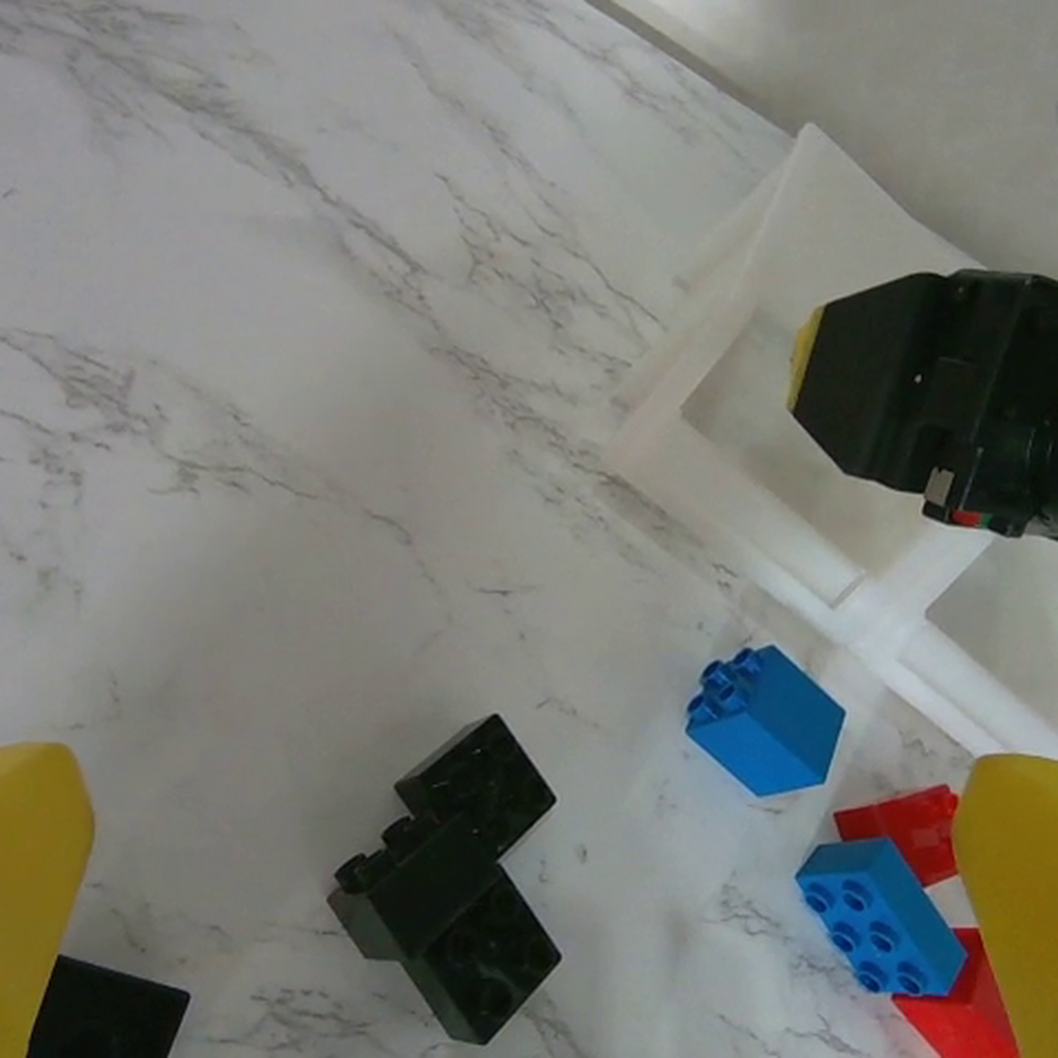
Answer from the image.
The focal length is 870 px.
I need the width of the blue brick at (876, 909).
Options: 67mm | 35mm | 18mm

35mm

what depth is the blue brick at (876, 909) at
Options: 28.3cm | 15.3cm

28.3cm

